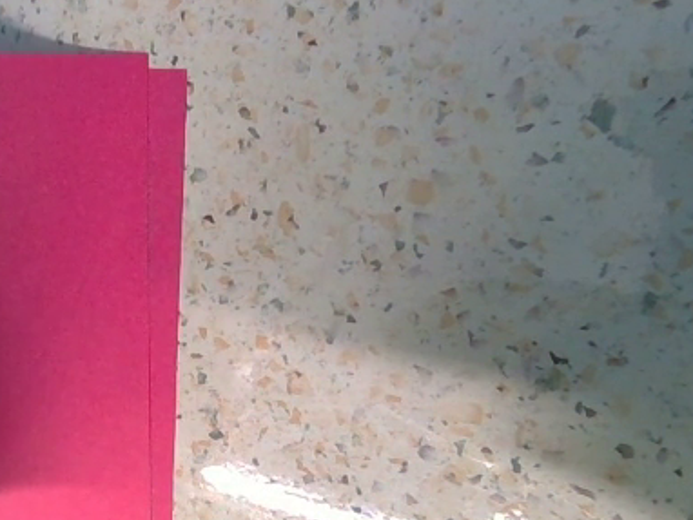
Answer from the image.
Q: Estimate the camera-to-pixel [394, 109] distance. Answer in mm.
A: Approximately 113 mm.
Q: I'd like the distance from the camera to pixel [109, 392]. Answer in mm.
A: Approximately 143 mm.
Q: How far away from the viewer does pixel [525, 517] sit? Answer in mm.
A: Approximately 113 mm.
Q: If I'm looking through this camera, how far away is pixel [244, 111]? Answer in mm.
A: Approximately 124 mm.
